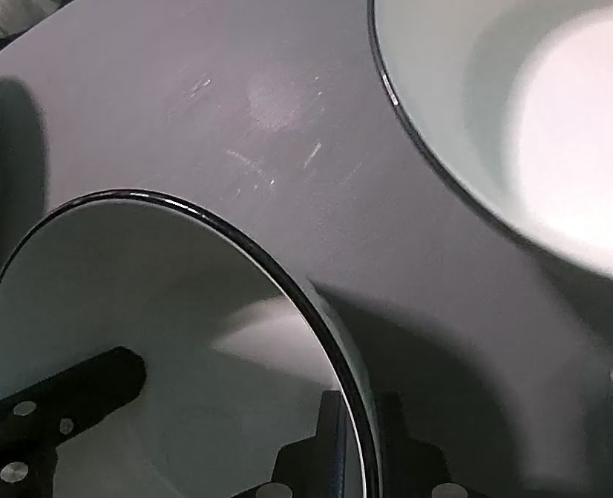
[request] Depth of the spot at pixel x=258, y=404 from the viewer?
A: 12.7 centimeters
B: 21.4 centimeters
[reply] A
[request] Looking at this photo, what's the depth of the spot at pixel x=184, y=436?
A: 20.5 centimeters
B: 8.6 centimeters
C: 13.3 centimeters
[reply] C
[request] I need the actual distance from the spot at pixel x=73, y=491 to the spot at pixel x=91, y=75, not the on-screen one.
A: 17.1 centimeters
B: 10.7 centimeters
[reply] A
